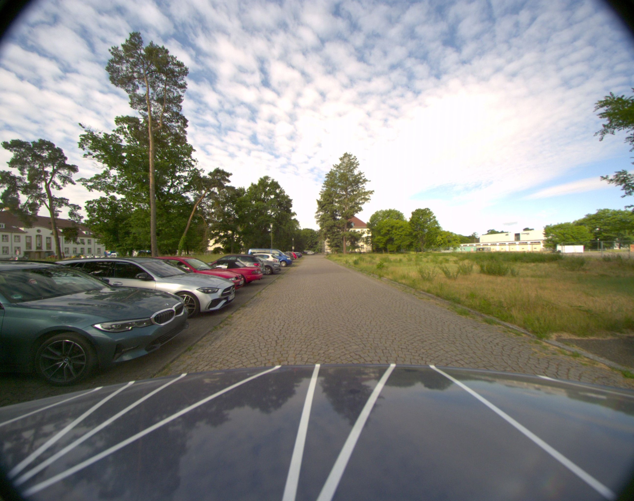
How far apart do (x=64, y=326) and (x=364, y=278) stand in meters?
12.3

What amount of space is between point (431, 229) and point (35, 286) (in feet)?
181

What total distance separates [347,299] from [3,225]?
118 m

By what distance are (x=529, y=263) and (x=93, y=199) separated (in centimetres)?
8476

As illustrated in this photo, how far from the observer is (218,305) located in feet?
18.5

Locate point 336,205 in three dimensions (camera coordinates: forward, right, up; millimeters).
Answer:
(63210, 5063, 13354)

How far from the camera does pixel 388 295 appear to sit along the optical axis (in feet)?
27.2

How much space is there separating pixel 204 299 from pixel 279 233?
68.9 meters

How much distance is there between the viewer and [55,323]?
8.88 feet

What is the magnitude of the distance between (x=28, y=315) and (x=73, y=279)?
135 centimetres

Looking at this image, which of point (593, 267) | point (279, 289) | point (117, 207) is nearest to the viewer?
point (279, 289)

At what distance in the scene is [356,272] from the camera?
17.4 meters

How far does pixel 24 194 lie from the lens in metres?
37.6

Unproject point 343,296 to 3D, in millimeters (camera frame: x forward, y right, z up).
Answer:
(8130, 923, -1570)

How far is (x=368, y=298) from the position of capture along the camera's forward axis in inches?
305

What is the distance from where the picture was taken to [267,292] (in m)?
9.52

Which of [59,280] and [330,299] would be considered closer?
[59,280]

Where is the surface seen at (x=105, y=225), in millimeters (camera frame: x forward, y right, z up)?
(55773, -53368, 6816)

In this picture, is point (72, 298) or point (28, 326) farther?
point (72, 298)

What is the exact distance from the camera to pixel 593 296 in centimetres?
668

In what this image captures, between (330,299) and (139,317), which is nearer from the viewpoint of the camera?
(139,317)

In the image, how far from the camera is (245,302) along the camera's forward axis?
760cm

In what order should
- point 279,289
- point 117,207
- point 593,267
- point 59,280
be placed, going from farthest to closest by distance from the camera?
point 117,207 → point 593,267 → point 279,289 → point 59,280
